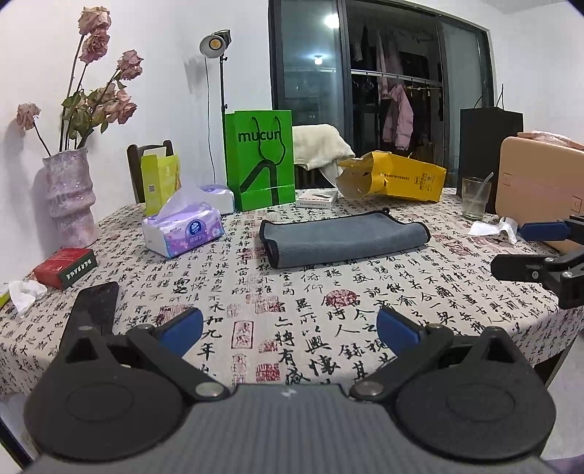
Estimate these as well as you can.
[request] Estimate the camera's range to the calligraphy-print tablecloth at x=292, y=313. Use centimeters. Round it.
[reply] 32 centimeters
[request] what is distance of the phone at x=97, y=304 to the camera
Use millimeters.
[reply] 306 millimeters
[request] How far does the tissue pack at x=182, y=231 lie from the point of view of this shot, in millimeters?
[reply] 469 millimeters
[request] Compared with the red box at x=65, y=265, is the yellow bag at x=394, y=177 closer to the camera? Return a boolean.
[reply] false
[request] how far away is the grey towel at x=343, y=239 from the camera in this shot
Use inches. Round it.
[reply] 19 inches
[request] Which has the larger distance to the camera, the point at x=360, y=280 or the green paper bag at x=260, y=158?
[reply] the green paper bag at x=260, y=158
